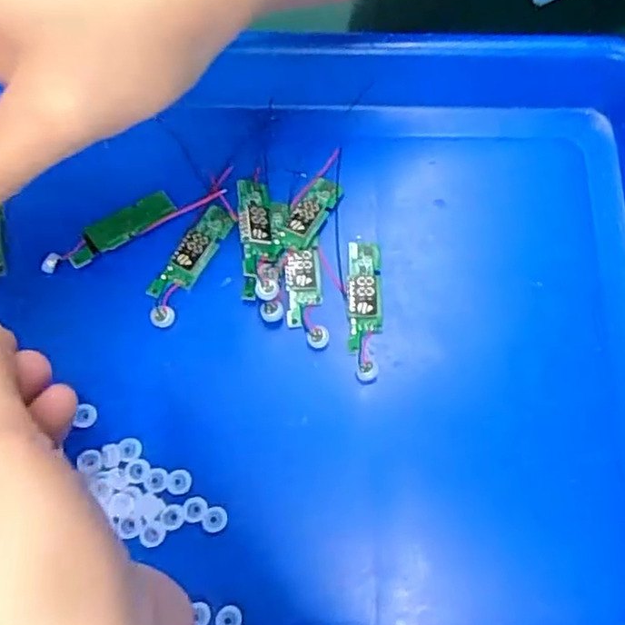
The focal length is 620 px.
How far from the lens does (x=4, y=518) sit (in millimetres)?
132

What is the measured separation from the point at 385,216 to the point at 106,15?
0.412 ft

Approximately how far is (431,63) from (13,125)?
15.6 cm

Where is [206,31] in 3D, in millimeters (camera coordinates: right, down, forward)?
(-29, -79, 173)

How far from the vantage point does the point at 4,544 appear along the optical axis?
129 millimetres

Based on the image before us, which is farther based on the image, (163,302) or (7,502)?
(163,302)

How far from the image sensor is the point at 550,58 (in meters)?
0.237

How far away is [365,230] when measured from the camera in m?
0.244

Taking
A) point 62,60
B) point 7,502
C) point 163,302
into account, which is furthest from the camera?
point 163,302

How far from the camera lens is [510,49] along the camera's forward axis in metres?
0.237

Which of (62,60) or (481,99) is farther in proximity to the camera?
(481,99)

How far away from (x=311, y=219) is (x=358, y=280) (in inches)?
1.20

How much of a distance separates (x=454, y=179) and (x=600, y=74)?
0.075m

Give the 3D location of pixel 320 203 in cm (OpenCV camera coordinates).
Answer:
(0.4, -4.3, 24.3)

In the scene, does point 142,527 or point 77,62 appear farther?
point 142,527

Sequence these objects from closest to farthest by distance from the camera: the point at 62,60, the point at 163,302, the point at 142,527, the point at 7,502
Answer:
the point at 7,502
the point at 62,60
the point at 142,527
the point at 163,302

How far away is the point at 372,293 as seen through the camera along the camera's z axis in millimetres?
230

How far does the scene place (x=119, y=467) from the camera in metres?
0.224

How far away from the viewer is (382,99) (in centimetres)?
25.7

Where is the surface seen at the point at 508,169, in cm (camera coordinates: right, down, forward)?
(8.2, -6.0, 24.7)

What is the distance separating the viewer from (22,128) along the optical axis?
16.7 centimetres

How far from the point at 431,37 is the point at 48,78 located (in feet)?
0.482

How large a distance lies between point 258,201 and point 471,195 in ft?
0.282
